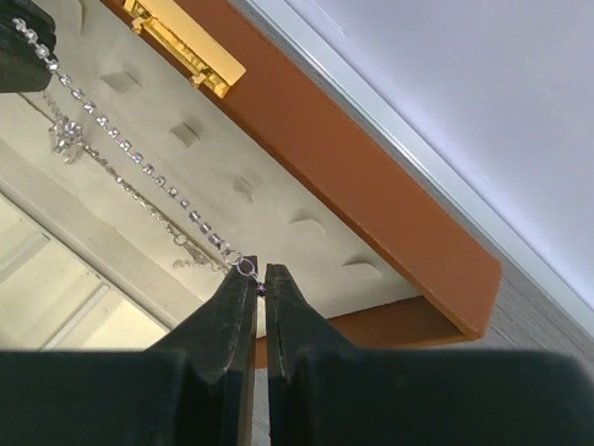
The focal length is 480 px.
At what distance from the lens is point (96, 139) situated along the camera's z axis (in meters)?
0.199

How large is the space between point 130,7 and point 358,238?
0.097m

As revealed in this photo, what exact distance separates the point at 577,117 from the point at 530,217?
0.128m

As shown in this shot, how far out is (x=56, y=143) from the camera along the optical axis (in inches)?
8.22

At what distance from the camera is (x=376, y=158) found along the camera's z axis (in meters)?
0.139

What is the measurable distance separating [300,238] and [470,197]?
306mm

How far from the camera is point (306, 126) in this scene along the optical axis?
129 millimetres

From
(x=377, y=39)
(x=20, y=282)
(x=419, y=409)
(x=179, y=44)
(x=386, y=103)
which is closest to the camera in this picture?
(x=419, y=409)

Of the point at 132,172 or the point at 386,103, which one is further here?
the point at 386,103

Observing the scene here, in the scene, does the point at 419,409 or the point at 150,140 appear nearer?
the point at 419,409

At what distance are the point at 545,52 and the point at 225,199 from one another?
9.58 inches

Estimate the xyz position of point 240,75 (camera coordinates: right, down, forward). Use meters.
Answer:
(-0.014, -0.036, 0.116)

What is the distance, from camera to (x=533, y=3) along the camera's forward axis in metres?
0.289

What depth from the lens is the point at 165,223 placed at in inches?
8.54

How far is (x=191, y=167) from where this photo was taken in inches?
7.09

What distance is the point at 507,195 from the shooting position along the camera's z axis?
0.434m

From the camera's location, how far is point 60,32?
15.6 centimetres

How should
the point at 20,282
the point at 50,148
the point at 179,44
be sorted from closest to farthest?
the point at 179,44 < the point at 50,148 < the point at 20,282

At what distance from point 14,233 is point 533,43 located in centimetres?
34.7

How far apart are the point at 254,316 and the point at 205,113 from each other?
0.076 meters

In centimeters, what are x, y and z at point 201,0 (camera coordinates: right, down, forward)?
(-2.5, -5.8, 12.2)

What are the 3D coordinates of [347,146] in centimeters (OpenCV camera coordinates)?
(1.4, -2.1, 13.5)

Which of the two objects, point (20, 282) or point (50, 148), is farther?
point (20, 282)
